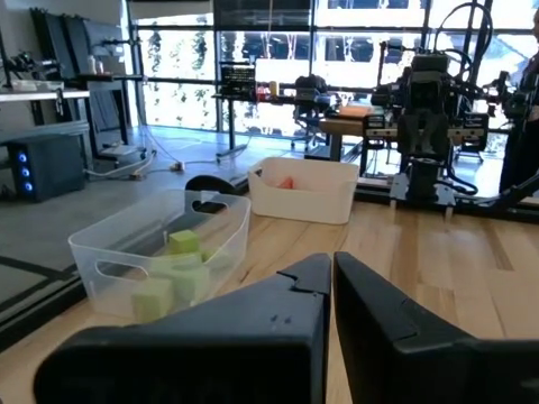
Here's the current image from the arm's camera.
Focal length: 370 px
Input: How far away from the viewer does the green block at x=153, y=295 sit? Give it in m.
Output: The green block at x=153, y=295 appears at a camera distance of 0.357 m.
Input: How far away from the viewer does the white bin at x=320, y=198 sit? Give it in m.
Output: The white bin at x=320, y=198 appears at a camera distance of 0.623 m.
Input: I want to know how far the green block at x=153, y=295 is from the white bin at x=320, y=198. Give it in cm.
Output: From the green block at x=153, y=295 to the white bin at x=320, y=198 it is 33.8 cm.
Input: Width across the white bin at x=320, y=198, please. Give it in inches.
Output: The real-world width of the white bin at x=320, y=198 is close to 7.2 in.
